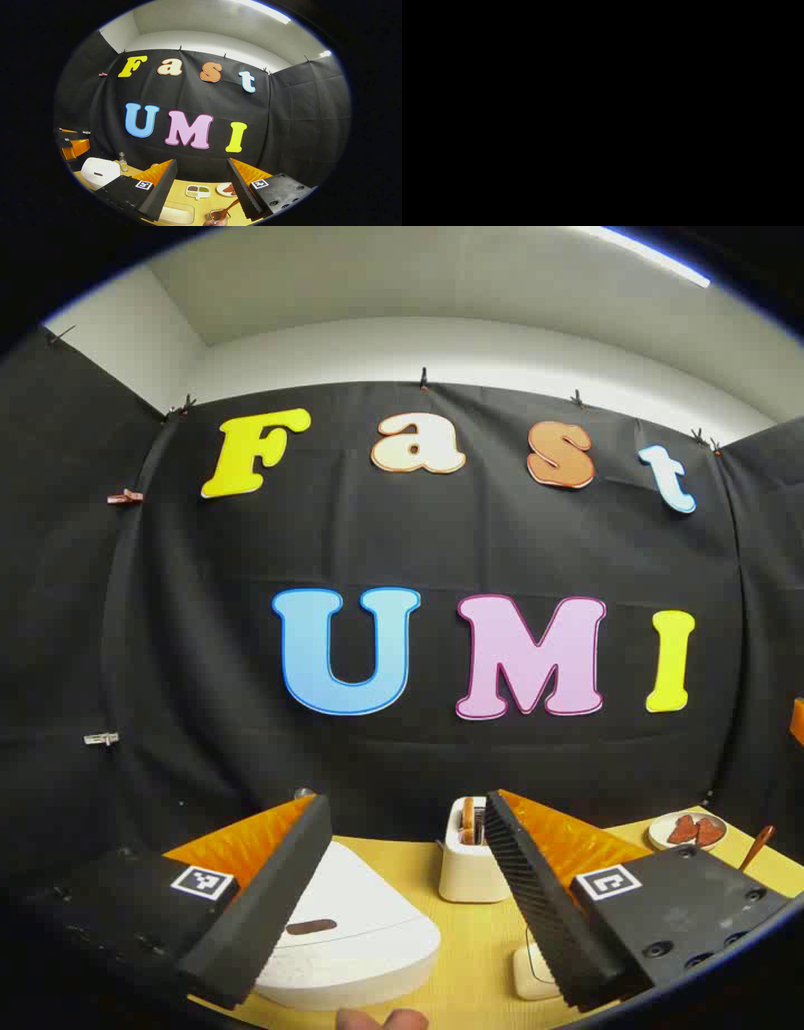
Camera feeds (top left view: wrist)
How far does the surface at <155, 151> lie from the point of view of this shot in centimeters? About 71.6 cm.
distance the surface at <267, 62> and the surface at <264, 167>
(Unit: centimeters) About 174.4 cm.
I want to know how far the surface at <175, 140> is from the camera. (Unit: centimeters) About 74.9 cm.
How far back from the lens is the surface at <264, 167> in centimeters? About 72.7 cm.
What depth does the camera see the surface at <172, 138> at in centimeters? About 74.7 cm.
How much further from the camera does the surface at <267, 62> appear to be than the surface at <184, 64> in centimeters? About 35.0 cm.
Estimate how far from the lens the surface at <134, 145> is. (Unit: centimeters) About 69.3 cm.
